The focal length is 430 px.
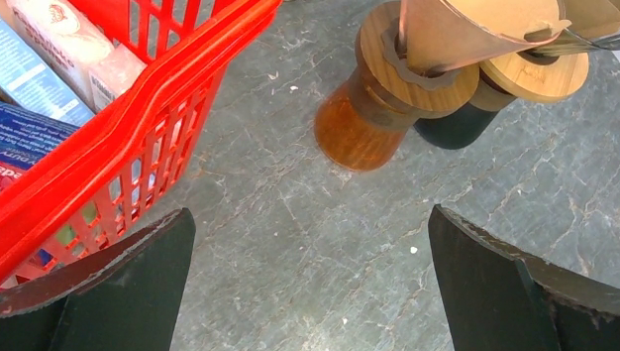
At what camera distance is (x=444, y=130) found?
451 mm

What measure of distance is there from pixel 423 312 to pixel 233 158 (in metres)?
0.228

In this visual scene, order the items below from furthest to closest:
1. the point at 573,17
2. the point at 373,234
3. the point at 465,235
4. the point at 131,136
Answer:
the point at 373,234, the point at 573,17, the point at 131,136, the point at 465,235

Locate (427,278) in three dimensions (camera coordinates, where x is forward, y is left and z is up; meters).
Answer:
(0.411, -0.113, -0.098)

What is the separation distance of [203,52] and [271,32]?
329 millimetres

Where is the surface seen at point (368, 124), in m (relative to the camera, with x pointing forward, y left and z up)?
(0.362, -0.050, 0.043)

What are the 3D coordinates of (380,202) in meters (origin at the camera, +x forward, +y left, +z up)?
(0.425, -0.070, -0.027)

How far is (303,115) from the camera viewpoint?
1.435 feet

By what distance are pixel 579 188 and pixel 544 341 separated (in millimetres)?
514

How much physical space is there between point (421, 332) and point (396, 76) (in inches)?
9.21

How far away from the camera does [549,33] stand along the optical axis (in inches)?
9.73

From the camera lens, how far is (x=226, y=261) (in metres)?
0.366

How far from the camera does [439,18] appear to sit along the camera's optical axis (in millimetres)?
239

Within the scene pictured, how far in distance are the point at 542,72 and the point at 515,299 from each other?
318 millimetres

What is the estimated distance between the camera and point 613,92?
23.04 inches

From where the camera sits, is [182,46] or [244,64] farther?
[244,64]

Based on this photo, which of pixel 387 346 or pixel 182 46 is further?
pixel 387 346

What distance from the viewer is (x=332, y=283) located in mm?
384

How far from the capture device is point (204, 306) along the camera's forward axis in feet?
1.145

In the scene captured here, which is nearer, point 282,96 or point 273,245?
point 273,245

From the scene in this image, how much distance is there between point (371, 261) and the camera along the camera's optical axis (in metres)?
0.401

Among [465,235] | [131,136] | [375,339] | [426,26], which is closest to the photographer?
[465,235]
